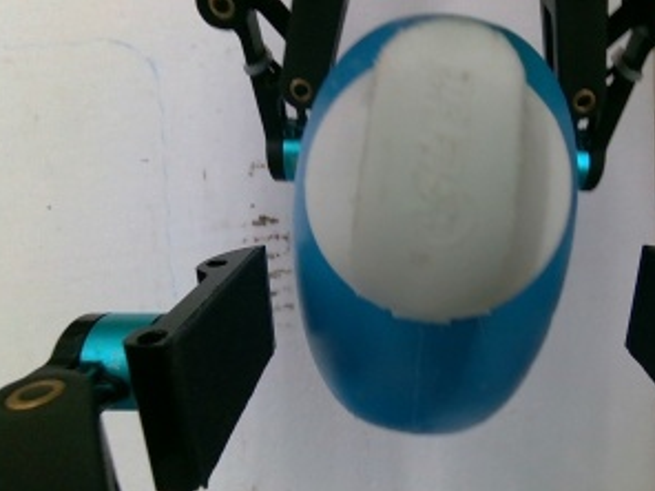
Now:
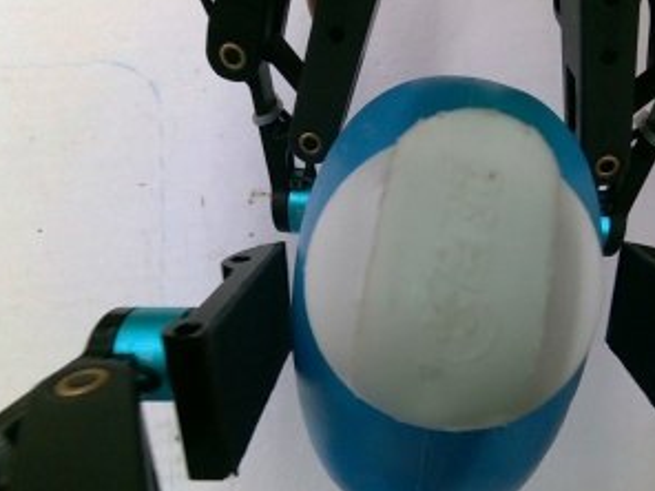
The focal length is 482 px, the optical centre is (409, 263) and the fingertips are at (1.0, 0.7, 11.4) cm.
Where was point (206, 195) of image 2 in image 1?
[208, 169]
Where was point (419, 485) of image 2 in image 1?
[417, 391]
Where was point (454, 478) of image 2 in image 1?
[448, 384]
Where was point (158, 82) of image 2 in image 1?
[156, 59]
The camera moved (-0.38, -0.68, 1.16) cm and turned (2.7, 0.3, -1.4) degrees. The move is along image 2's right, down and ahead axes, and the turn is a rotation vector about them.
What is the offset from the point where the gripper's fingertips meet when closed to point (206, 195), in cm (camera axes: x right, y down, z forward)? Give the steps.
Same point in image 1: (208, 169)
Lens distortion: small
Without the rotation = (208, 169) rotated by (-2.7, -0.3, 1.4) degrees = (209, 187)
Shift in y = 187 - 195 = -8 px, too small to triangulate
Depth ≈ 28.9 cm
Right of the camera = (x - centre x) × depth / focal length = (206 - 409) × 28.9 / 482 = -12.2 cm
Down from the camera = (y - centre y) × depth / focal length = (195 - 263) × 28.9 / 482 = -4.1 cm
Offset = (right, down, depth) - fingertips = (-12.2, -4.1, 28.9) - (1.0, 0.7, 11.4) = (-13.2, -4.8, 17.5) cm
Between the fingers? no
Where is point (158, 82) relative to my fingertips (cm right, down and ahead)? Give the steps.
Same point in image 1: (156, 59)
Lens distortion: small
Without the rotation = (156, 59) rotated by (-2.7, -0.3, 1.4) degrees = (162, 79)
Shift in x = 162 - 158 = 4 px, too small to triangulate
Depth ≈ 29.1 cm
Right of the camera ≈ -15.3 cm
Down from the camera ≈ -11.0 cm
Offset = (right, down, depth) - fingertips = (-15.3, -11.0, 29.1) - (1.0, 0.7, 11.4) = (-16.3, -11.7, 17.7) cm
Between the fingers? no
